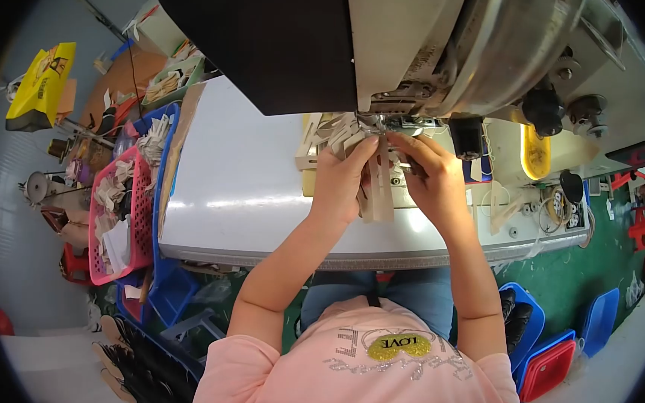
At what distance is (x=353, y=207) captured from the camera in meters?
0.258

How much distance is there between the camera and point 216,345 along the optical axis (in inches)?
9.67

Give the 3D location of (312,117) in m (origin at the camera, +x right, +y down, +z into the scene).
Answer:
(-0.022, -0.173, 0.454)

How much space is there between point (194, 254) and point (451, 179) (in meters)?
0.536

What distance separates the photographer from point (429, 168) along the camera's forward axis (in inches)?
8.36

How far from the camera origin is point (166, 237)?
0.491 metres

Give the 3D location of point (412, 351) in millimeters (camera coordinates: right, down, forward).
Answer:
(106, 180, 218)

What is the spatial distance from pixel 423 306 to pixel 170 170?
727 millimetres

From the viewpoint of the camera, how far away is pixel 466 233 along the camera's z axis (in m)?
0.228

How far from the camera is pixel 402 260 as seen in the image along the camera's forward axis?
1.323 ft

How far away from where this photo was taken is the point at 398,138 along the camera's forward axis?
0.764 feet

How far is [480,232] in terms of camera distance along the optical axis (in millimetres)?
372

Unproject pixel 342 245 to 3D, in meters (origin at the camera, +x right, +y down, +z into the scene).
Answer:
(0.036, 0.079, 0.408)

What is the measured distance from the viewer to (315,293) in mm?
558
